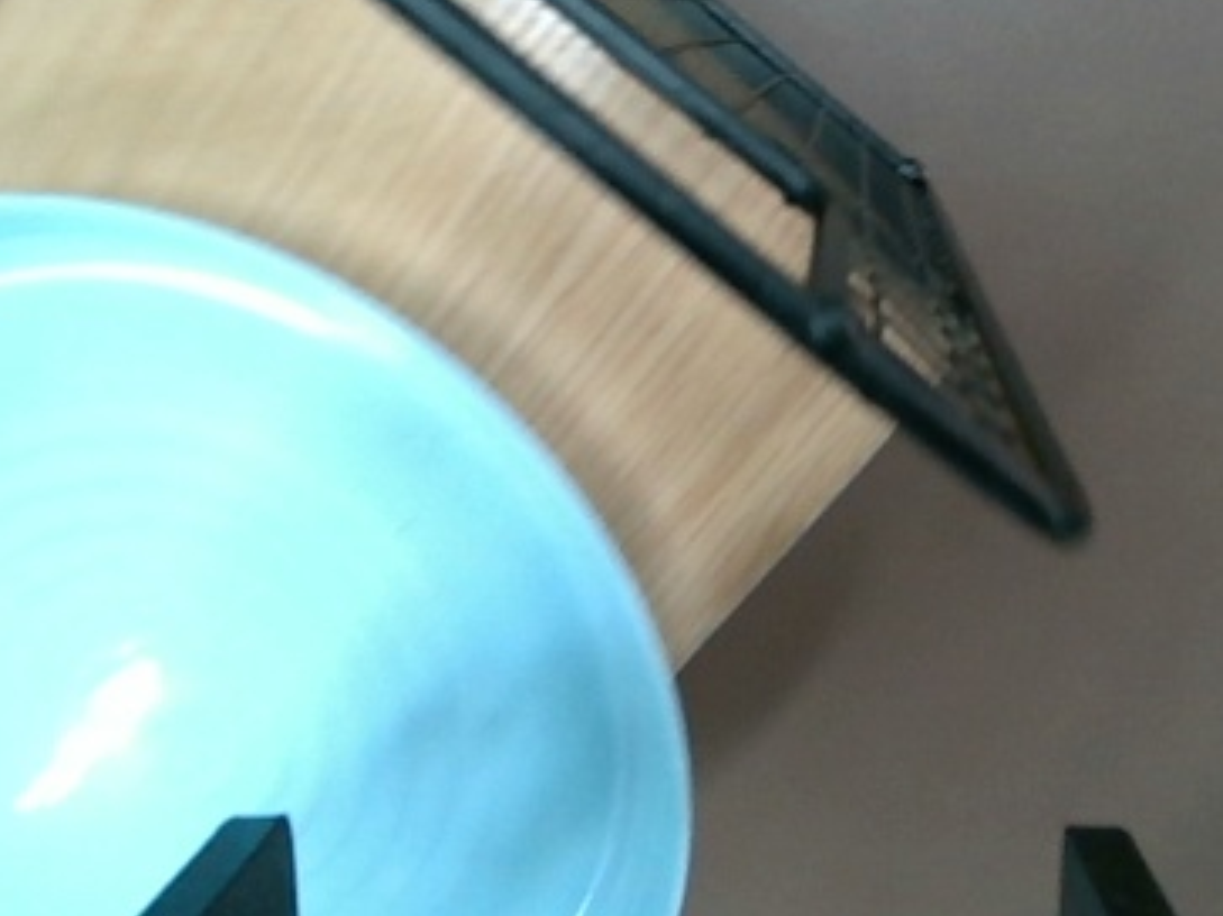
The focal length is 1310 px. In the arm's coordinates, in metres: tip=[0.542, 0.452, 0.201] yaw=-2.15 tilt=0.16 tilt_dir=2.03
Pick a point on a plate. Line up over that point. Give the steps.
Plate: at (106, 540)
Where the gripper would land: (706, 791)
Gap right in the picture ≈ -0.090 m
Gap up in the picture ≈ 0.030 m
Picture right, in the arm's axes = (cos(yaw), sin(yaw)) = (cos(-2.15), sin(-2.15)) = (-0.547, -0.837)
Picture up, in the arm's axes = (-sin(yaw), cos(yaw)) = (0.837, -0.547)
Move = gap right · picture right + gap up · picture up = -0.090 · (-0.547, -0.837) + 0.030 · (0.837, -0.547) = (0.074, 0.059) m
New position = tip + move = (0.542, 0.452) + (0.074, 0.059) = (0.616, 0.511) m
Distance to move = √(0.074² + 0.059²) = 0.095 m
Lined up before the move (within 0.02 m)? 0.095 ≥ 0.02, so no
